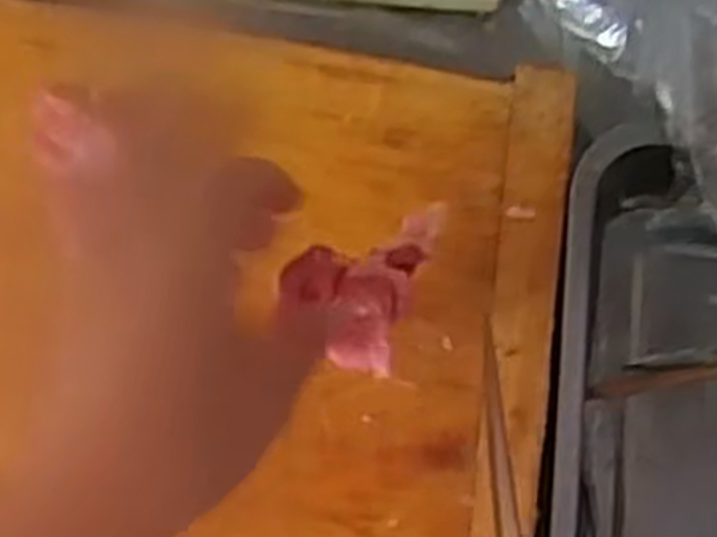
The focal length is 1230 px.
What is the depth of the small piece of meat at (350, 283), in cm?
49.3
